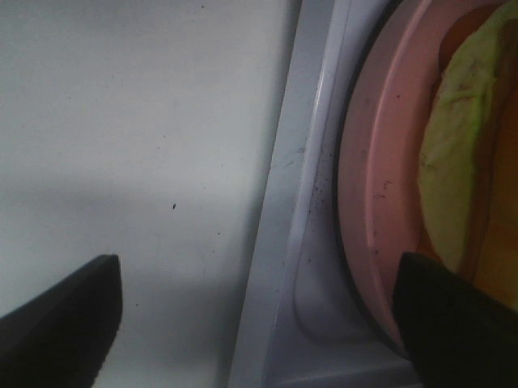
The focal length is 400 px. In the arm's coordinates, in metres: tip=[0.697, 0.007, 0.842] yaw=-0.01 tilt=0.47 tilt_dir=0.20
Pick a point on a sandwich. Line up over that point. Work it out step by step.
Sandwich: pixel (457, 154)
Where the gripper would land: (168, 193)
Error right in the image ≈ 0.123 m
Error up in the image ≈ 0.023 m
Image right, in the arm's axes = (cos(yaw), sin(yaw)) = (cos(-0.01), sin(-0.01)) = (1.000, -0.010)
Image up, in the arm's axes = (-sin(yaw), cos(yaw)) = (0.010, 1.000)
Move = error right × image right + error up × image up = 0.123 × (1.000, -0.010) + 0.023 × (0.010, 1.000) = (0.123, 0.022) m
Target = tip + move = (0.697, 0.007) + (0.123, 0.022) = (0.820, 0.029) m
Distance to move = √(0.123² + 0.022²) = 0.125 m
Already lined up (within 0.02 m)? 0.125 ≥ 0.02, so no
